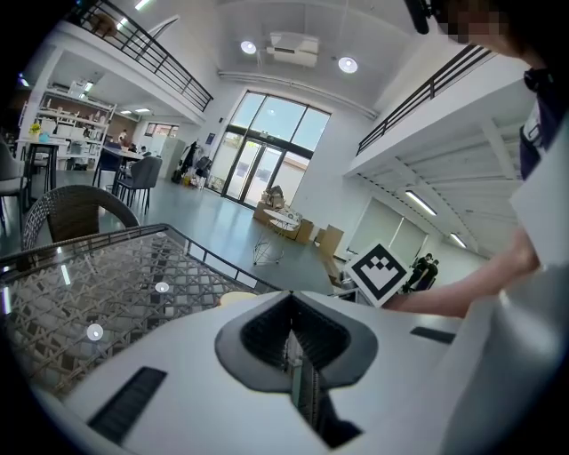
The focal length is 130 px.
Prompt: Measure how far the surface at x=267, y=180 and the surface at x=280, y=251 are from each other. Reply in plain English.
Response: Around 2.89 m, point to point.

Prompt: Measure how far the surface at x=379, y=187 and the surface at x=324, y=286 are from each other. Reply in plain English.
Response: Around 3.89 m, point to point.

Prompt: Measure how far the surface at x=382, y=178 and the surface at x=297, y=286 are from each other. Reply in plain English.
Response: Around 3.68 m, point to point.

Prompt: Depth reading at the surface at x=280, y=251? Reply in plain English.
Response: About 2.44 m from the camera.

Prompt: Depth reading at the surface at x=382, y=178? Reply in plain English.
Response: It's about 3.18 m away.

Prompt: The surface at x=267, y=180 closer than 3 m to the lens?
Response: No.

